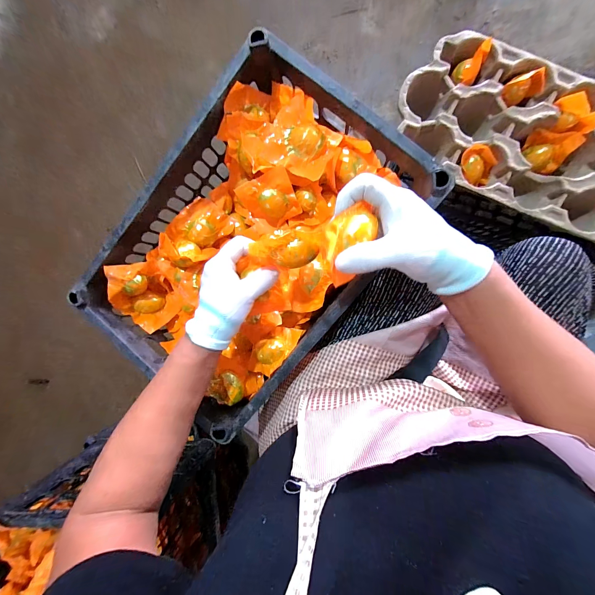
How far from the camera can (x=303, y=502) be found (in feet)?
0.591

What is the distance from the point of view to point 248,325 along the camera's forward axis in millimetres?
398

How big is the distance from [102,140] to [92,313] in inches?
32.81

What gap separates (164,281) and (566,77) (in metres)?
0.708

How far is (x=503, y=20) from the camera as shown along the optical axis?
28.53 inches

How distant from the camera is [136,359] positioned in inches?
14.36

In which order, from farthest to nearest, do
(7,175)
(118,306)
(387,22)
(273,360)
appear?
(7,175) > (387,22) > (118,306) > (273,360)

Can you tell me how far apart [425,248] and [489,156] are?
35.1 cm

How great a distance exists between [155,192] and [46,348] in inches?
60.16

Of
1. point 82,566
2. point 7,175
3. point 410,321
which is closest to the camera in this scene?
point 82,566

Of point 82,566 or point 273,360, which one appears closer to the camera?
point 82,566

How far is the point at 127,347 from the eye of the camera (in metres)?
0.367

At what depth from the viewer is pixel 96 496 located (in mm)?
250

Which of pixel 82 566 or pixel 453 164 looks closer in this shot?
pixel 82 566

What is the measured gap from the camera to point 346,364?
338mm

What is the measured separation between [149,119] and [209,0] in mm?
445

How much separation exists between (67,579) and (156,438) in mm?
104

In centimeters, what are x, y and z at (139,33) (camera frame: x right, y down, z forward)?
(-51.1, -85.2, 85.4)

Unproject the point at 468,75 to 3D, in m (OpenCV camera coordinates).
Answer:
(0.279, -0.363, 0.432)

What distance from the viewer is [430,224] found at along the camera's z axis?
0.239 meters

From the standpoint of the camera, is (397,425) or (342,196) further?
(342,196)

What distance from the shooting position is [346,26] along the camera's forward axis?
2.511ft

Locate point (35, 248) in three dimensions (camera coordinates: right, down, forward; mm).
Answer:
(-1153, -216, 1165)
